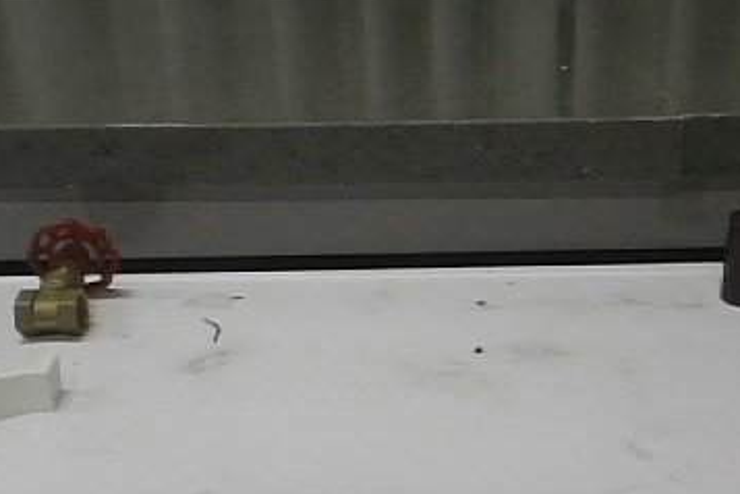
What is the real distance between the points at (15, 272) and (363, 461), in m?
0.336
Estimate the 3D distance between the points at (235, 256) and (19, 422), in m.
0.216
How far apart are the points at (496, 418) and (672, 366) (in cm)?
10.9
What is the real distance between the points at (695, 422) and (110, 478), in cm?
26.6
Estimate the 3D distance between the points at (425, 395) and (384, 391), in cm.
2.1
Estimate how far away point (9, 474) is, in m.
0.445
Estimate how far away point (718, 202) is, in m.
0.653
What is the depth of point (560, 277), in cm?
64.3
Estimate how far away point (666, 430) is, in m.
0.471
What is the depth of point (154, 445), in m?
0.464
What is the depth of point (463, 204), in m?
0.656
